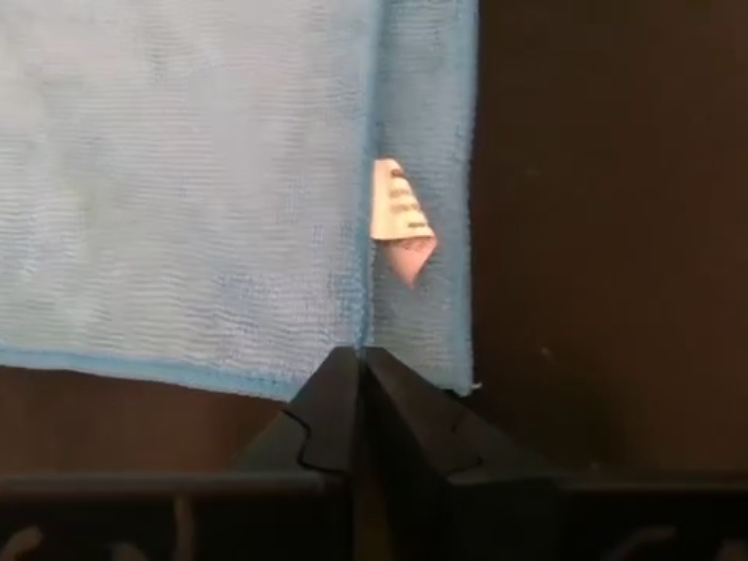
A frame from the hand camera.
longest dimension the white care label
I need it in centimeters. Round it. -> 3 centimetres
how far is the light blue towel at 91,181 from the white care label at 402,234 in real life
I need it in centimeters. Round it. -> 9 centimetres
Along the viewing direction, how far away is the light blue towel in centimeters? Round it. -> 14 centimetres
Tell me if the white care label would slide into a 3.4 centimetres opening without touching the sides. Write 1 for yes and 0 for no. -> 1
